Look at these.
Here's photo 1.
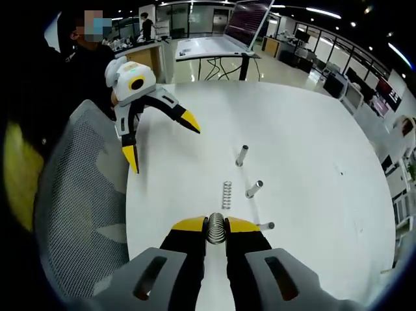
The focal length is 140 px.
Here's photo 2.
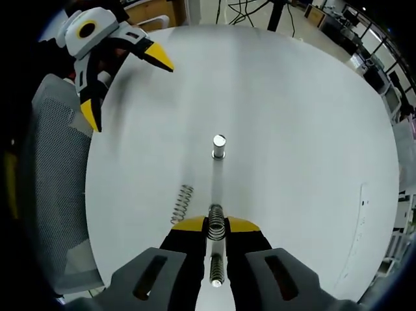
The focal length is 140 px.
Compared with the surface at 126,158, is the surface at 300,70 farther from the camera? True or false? true
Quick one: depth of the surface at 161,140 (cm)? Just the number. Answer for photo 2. 18.4
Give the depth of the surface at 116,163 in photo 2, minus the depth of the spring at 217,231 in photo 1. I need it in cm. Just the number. 7.5
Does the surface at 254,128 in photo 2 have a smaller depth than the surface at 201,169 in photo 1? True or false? true
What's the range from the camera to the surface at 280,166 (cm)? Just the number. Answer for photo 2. 17.5
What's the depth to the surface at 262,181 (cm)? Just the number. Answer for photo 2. 17.1
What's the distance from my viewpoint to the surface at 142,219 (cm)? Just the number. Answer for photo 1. 21.6
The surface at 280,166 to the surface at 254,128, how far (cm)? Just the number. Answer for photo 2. 6.5
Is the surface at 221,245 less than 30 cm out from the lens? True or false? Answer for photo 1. true
